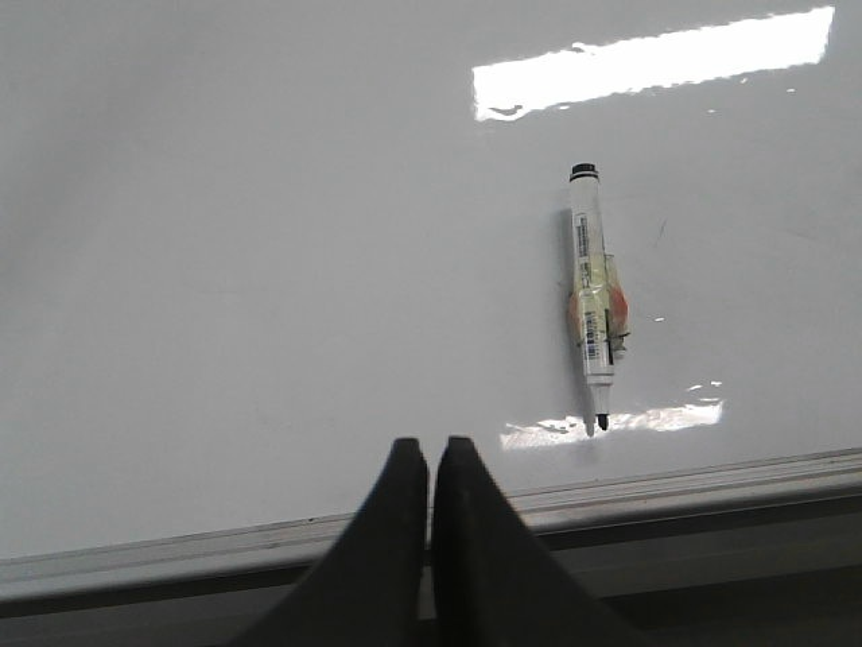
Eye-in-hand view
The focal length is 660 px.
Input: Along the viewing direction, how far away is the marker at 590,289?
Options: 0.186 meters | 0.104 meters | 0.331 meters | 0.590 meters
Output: 0.331 meters
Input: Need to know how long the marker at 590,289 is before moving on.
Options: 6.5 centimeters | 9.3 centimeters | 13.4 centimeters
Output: 13.4 centimeters
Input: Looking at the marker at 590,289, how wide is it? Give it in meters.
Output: 0.016 meters
